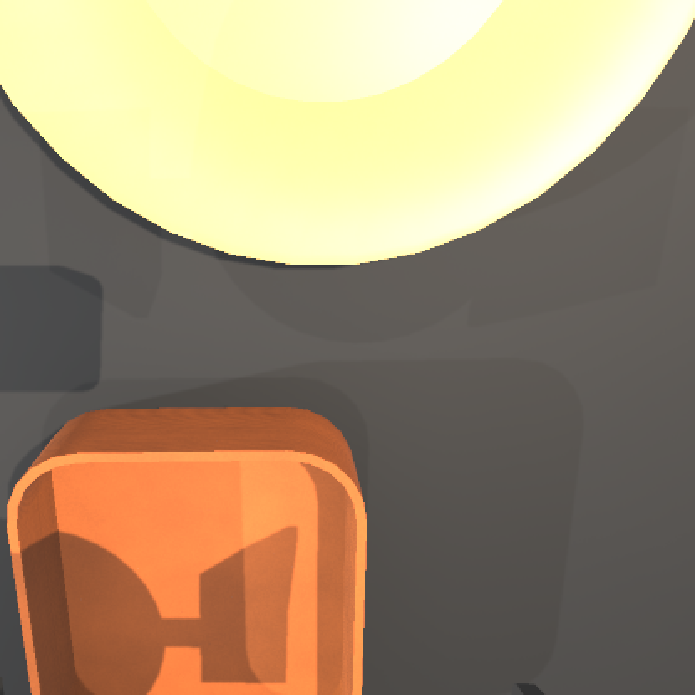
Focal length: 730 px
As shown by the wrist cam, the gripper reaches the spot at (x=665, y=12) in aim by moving up.
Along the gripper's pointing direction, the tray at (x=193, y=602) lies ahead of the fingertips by 125 mm.
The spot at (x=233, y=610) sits 145 mm from the gripper's fingertips.
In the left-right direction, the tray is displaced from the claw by 25 mm left.
